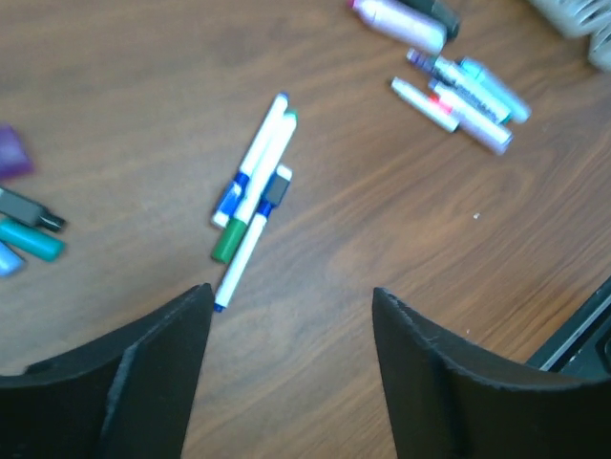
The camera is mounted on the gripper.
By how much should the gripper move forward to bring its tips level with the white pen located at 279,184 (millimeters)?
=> Around 123 mm forward.
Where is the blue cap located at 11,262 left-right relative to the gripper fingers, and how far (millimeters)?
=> Estimate: 153 mm left.
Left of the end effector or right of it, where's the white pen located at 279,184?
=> Left!
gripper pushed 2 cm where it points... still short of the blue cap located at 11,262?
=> yes
